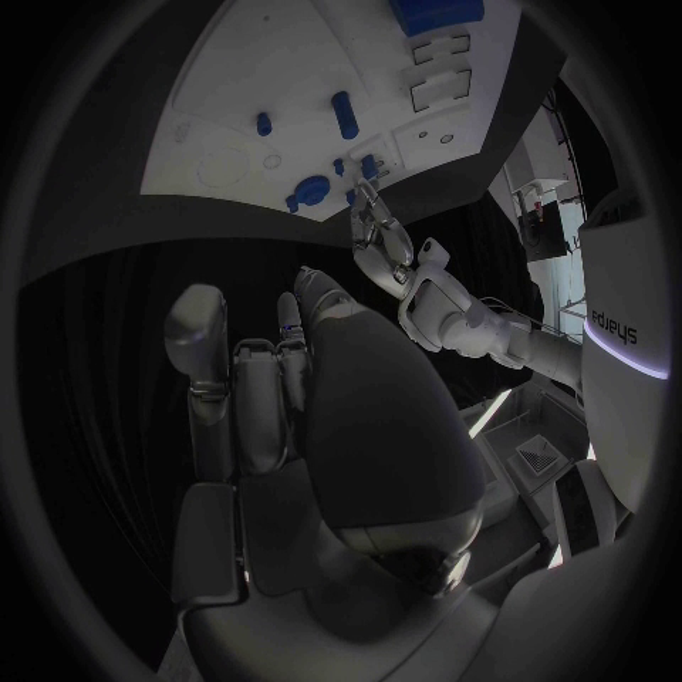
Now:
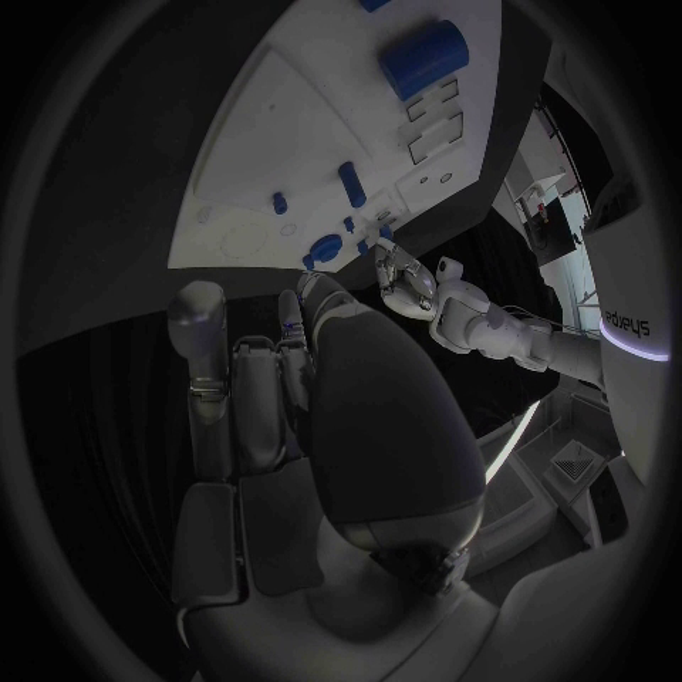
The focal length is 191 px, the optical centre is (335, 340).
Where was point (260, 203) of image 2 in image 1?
[243, 123]
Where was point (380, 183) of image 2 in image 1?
[375, 127]
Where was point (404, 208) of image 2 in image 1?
[399, 162]
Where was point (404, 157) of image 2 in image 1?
[404, 103]
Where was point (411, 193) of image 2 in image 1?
[408, 147]
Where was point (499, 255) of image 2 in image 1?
[489, 240]
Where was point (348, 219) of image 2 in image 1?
[339, 161]
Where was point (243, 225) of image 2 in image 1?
[223, 149]
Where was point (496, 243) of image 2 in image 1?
[487, 228]
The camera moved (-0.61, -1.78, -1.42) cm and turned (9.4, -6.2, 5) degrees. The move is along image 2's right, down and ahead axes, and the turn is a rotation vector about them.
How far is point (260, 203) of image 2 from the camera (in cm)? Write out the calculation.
Same point in image 1: (243, 123)
Lens distortion: too large to triangulate
Estimated depth ≈ 16.0 cm
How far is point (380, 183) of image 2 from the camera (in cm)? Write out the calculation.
Same point in image 1: (375, 127)
Lens distortion: too large to triangulate
Estimated depth ≈ 22.4 cm
